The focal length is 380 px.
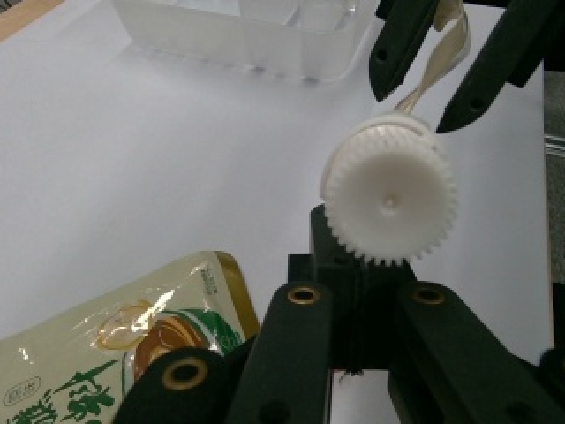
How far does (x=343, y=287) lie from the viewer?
0.083 metres

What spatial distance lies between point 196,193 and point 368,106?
151mm

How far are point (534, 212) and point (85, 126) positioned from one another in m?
0.328

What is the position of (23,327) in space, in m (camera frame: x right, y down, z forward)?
(-0.138, 0.062, 0.210)

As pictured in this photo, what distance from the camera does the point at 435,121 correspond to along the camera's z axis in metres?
0.290

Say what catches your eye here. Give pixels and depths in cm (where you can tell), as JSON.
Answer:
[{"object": "packet", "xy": [105, 352], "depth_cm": 18.8}, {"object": "cream pouch strip", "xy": [445, 53]}]

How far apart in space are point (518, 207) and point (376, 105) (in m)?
0.130

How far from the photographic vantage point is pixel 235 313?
20.1 cm

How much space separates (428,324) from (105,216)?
0.765 feet

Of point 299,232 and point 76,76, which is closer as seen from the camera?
point 299,232

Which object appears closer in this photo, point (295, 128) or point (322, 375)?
point (322, 375)

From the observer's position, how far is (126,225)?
0.810 feet

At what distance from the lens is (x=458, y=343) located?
5.9 cm

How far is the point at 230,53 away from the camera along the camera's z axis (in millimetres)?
334

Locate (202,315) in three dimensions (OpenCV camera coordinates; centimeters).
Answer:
(-4.0, 5.2, 19.5)

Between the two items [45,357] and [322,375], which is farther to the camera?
[45,357]

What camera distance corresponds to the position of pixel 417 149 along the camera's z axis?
6.9cm

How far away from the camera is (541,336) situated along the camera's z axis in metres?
0.190
